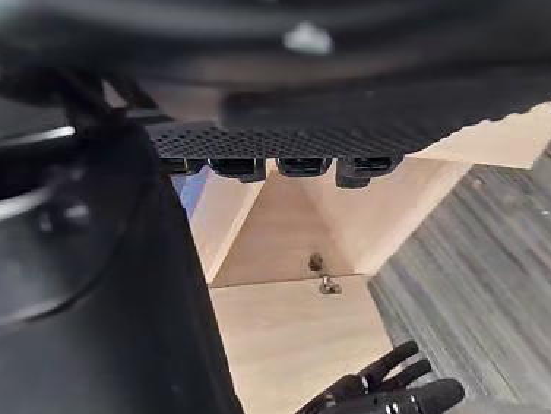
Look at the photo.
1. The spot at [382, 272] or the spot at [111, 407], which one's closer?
the spot at [111, 407]
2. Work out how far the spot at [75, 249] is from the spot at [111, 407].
1.8 cm
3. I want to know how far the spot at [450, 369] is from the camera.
89.3 cm
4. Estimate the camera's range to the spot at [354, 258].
106.2 cm
